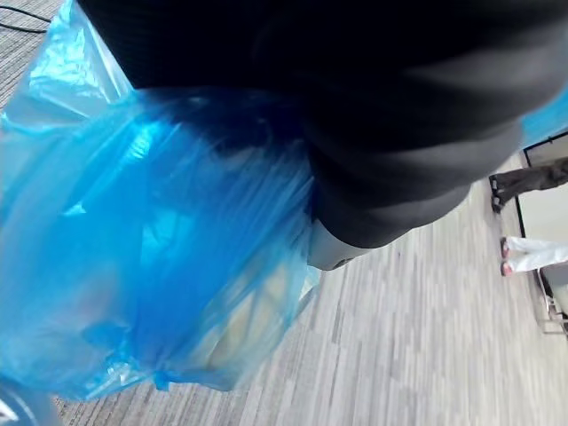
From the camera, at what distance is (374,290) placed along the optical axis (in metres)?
1.099

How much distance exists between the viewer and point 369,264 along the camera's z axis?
3.677 ft

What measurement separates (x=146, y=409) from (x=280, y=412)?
1.133 feet

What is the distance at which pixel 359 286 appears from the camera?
3.439 ft

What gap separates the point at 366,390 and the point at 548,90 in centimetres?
106.1

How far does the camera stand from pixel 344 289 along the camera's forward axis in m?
0.990

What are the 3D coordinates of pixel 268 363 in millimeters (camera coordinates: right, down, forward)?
(-61, 384, 722)

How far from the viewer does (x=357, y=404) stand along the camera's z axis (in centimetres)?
89.8

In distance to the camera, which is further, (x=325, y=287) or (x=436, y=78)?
(x=325, y=287)

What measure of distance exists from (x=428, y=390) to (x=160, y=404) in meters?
1.129

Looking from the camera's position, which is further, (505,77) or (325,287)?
(325,287)

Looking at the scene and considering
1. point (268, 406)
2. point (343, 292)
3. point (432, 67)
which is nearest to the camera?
point (432, 67)

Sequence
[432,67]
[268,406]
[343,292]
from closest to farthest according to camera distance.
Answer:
[432,67], [268,406], [343,292]

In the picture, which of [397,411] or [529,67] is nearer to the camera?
[529,67]

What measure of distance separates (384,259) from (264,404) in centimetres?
76.6

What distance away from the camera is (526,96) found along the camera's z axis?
0.352 feet

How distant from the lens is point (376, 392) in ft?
3.171

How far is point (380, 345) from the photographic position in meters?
1.037

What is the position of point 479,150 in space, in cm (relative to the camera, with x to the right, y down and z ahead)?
(9.1, -3.4, 12.9)

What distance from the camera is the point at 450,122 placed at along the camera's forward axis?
106mm

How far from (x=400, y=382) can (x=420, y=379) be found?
15.5 cm

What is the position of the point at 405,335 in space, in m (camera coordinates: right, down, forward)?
(0.492, 0.498, 1.157)

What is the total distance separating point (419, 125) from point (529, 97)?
4.7 cm
